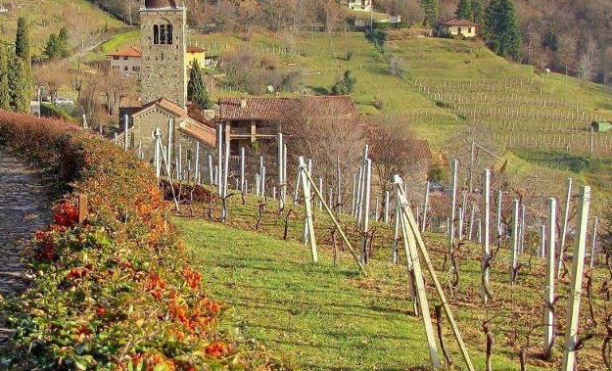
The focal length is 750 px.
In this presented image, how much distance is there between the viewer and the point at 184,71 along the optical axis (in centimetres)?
5495

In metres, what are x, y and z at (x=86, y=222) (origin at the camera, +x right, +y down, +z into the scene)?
(-1.74, 0.30, 5.81)

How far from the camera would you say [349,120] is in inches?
1811

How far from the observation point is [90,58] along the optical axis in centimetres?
7379

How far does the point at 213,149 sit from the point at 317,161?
18.4 ft

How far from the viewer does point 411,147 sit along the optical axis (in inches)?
1746

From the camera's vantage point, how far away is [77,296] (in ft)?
12.7

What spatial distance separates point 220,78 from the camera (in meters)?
76.2

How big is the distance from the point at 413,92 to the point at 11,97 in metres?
45.5

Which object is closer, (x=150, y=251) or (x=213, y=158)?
(x=150, y=251)

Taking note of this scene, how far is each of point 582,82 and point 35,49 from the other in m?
57.7

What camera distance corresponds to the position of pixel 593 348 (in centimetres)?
858

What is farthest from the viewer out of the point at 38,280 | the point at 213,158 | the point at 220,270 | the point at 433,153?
the point at 433,153

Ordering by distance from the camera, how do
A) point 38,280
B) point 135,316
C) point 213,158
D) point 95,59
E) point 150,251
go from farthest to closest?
point 95,59, point 213,158, point 150,251, point 38,280, point 135,316

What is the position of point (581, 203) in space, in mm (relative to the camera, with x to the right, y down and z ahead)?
(1984, 111, 5895)

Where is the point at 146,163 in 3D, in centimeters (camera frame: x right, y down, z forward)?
(-251, -33, 1158)

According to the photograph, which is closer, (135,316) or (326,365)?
(135,316)

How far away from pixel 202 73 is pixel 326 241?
62.9m

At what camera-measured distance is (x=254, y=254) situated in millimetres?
11374

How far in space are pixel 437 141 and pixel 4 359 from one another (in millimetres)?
55813

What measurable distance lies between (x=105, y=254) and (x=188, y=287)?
0.69 meters

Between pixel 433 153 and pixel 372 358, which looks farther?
pixel 433 153

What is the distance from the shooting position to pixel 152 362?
266cm
